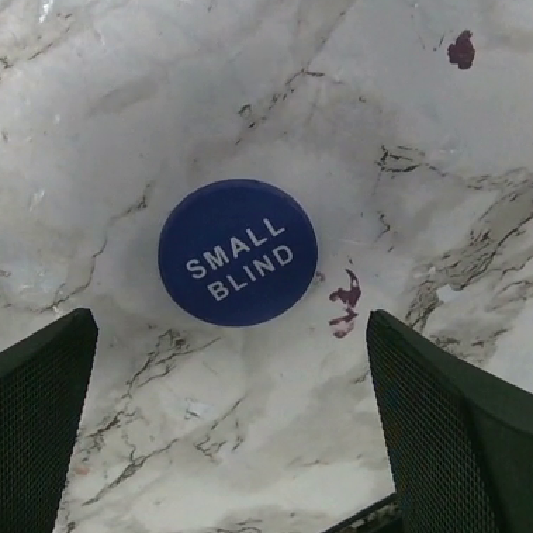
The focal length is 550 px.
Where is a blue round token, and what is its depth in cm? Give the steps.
Pixel: (239, 249)
Edge pixels: (158, 252), (317, 252)
Apparent size = 317 − 158 = 159 px
Actual size ≈ 4.8 cm
Distance = focal length × actual size / apparent size = 550 × 4.8 / 159 = 16.6 cm
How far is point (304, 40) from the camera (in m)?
0.143
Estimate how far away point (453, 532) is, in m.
0.087
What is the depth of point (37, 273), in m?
0.164
